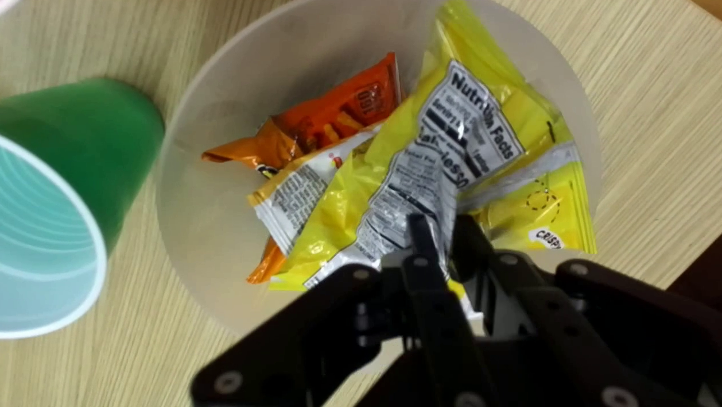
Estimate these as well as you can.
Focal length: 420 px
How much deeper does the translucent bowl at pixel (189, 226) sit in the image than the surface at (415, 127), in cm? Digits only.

4.2

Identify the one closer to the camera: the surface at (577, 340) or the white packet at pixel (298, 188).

surface at (577, 340)

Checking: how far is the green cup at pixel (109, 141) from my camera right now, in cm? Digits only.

18.2

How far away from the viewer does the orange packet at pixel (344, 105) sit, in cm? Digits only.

19.9

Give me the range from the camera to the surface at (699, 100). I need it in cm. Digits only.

26.4

